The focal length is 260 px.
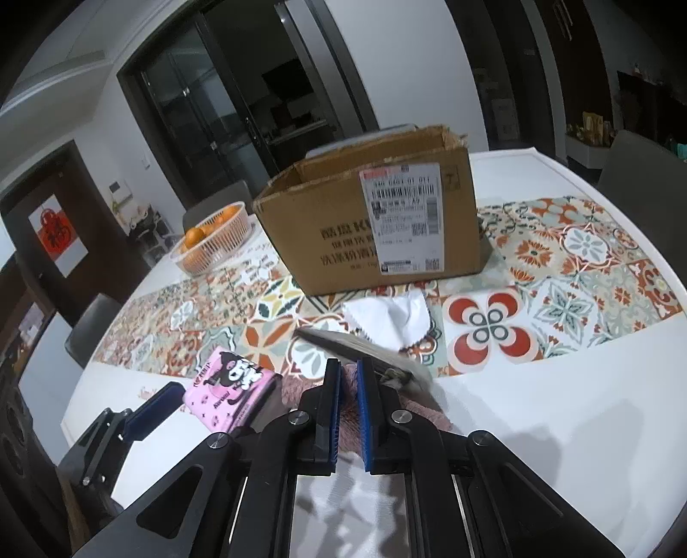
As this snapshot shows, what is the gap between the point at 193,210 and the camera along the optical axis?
0.88m

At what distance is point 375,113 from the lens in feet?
3.87

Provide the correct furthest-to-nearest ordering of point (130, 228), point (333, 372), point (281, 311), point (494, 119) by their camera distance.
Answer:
point (494, 119) → point (130, 228) → point (281, 311) → point (333, 372)

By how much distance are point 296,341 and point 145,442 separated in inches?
11.80

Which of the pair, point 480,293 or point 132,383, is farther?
point 132,383

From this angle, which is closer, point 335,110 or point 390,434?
point 390,434

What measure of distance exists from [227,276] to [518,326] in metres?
0.53

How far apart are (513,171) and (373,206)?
432 millimetres

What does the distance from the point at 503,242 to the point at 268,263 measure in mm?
411

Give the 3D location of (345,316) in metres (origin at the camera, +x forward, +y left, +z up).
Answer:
(0.314, 0.002, -0.025)

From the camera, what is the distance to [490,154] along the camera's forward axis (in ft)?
1.76

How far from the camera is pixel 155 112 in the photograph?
1.24 meters

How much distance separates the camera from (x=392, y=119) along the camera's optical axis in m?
1.19

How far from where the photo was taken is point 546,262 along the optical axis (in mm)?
258

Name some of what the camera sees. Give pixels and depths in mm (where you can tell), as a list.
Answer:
- grey floral pouch (365, 348)
- box (374, 223): 264 mm
- white cloth (387, 316): 270 mm
- pink fluffy cloth (431, 414)

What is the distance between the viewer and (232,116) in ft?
4.39

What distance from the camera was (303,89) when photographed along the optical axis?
275.0 centimetres

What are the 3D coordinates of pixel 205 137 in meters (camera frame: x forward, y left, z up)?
(1.449, 1.014, 1.134)
